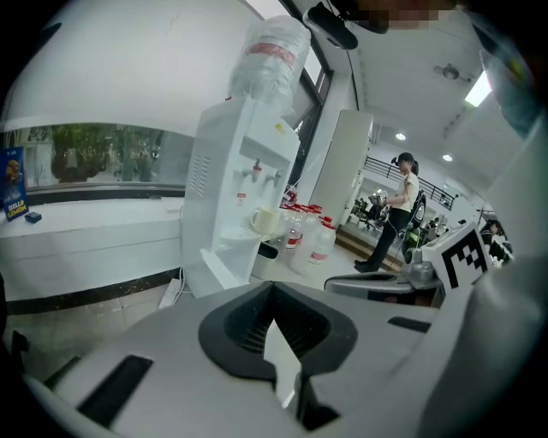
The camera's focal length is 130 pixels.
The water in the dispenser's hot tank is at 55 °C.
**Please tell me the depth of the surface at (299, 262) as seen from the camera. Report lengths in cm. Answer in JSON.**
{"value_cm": 103.6}

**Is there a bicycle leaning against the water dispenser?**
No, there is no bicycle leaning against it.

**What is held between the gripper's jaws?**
Nothing

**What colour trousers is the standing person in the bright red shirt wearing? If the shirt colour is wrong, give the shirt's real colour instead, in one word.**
White

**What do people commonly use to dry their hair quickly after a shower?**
A hair dryer

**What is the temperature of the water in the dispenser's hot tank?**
The water in the hot tank is at 55 °C.

